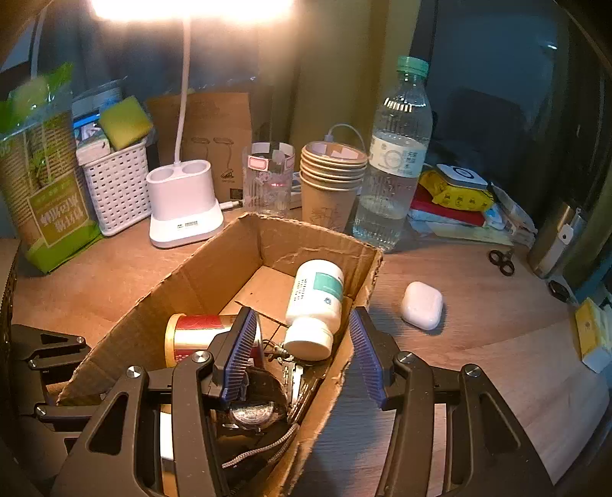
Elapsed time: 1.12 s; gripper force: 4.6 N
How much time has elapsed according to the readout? 1.12 s
How far does the camera sit from the box wall @ column 337, row 386? roughly 3.9 inches
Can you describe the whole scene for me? A black gripper reaches over an open cardboard box on a wooden desk, with a white bottle, a red and gold container and other odds and ends inside. Behind it are a white lamp, a woven-look basket, a stack of paper cups and a clear plastic bottle with a green cap. A small white rounded case, black-handled scissors and some colourful packets sit to the right.
What is the true 3D distance from pixel column 477, row 222 to the lattice basket @ column 119, row 187? roughly 22.5 inches
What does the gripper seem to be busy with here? Handling items in a cardboard box
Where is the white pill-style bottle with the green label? It is inside the open cardboard box.
the depth at the lattice basket @ column 119, row 187? roughly 9.3 inches
